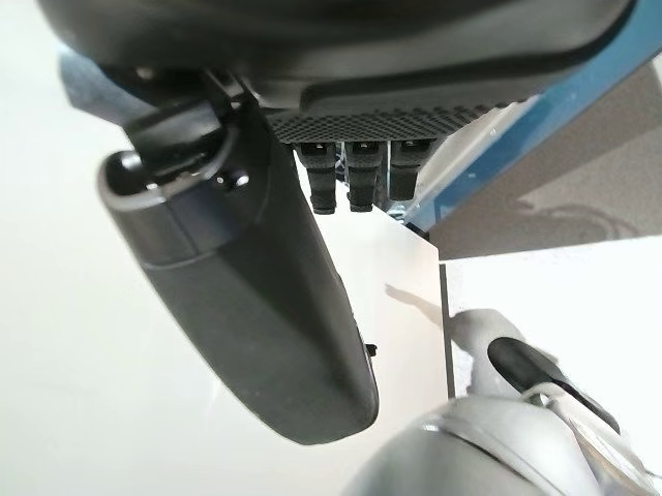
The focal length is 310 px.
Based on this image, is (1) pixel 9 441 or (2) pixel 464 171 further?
(2) pixel 464 171

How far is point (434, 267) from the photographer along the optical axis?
67.6cm

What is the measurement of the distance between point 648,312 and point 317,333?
0.613 metres

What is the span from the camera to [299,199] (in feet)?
0.201

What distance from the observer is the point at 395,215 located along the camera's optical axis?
535 millimetres

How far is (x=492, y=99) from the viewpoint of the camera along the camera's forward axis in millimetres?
58

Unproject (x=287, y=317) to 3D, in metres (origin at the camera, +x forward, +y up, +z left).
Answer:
(0.063, -0.012, 0.009)

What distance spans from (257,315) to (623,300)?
2.056ft

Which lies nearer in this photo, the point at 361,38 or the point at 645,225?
the point at 361,38

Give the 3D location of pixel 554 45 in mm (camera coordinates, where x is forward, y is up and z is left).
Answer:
(45, 30, -32)

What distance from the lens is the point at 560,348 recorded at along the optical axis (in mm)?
510

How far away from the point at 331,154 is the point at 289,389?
0.316 ft

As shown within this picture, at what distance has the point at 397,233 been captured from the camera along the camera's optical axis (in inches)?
21.73

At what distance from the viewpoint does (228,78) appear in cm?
4.9

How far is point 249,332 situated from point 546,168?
2.323 feet

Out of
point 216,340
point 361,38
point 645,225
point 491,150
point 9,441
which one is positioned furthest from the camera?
point 645,225

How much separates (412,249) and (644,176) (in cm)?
38.3

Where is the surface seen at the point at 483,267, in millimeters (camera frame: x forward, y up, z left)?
(618, -22, -301)

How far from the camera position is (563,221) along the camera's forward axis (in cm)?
56.0

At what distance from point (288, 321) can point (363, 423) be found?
0.175 feet

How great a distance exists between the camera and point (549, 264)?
0.555 meters

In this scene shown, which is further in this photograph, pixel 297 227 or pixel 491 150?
pixel 491 150

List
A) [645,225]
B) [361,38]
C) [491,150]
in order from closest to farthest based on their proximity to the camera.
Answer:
[361,38] → [491,150] → [645,225]
